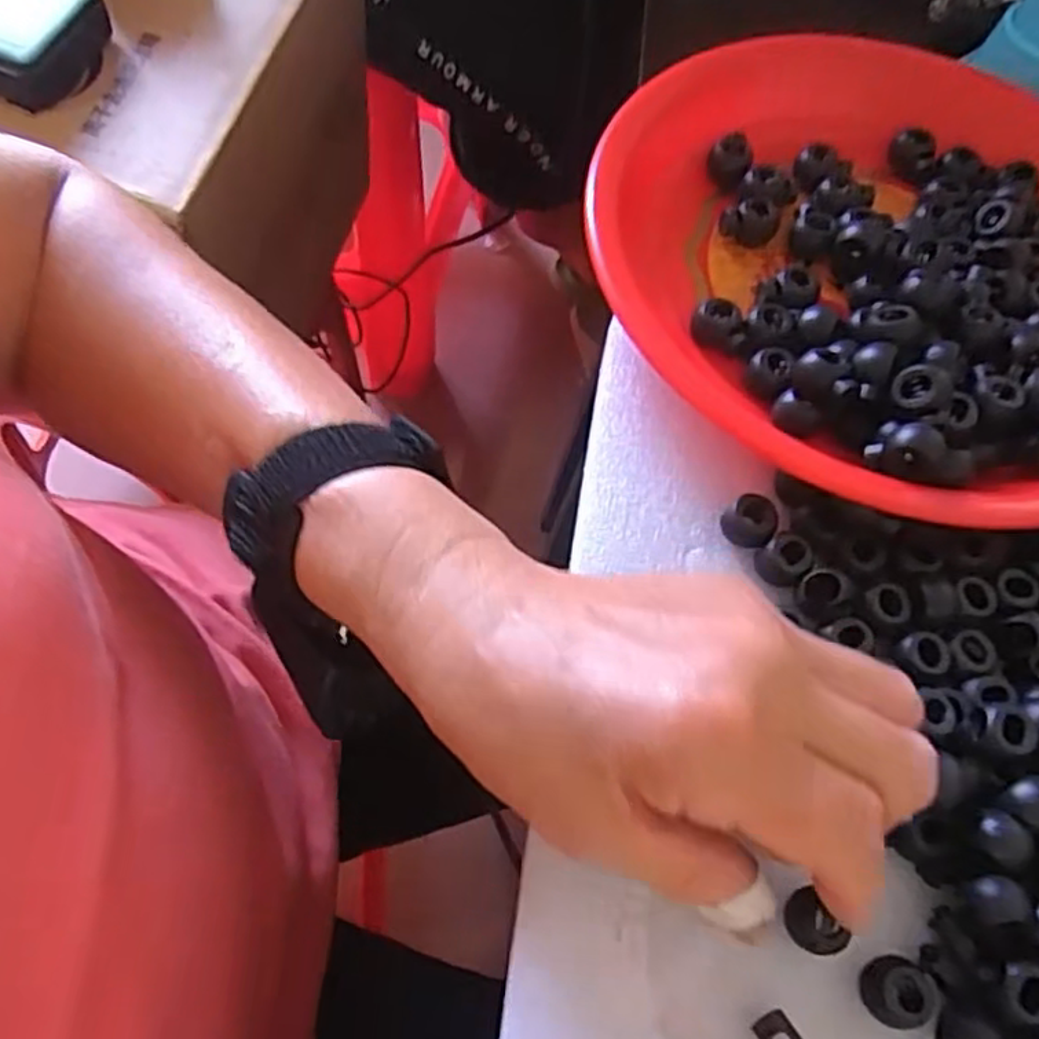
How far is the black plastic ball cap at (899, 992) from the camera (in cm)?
22.5
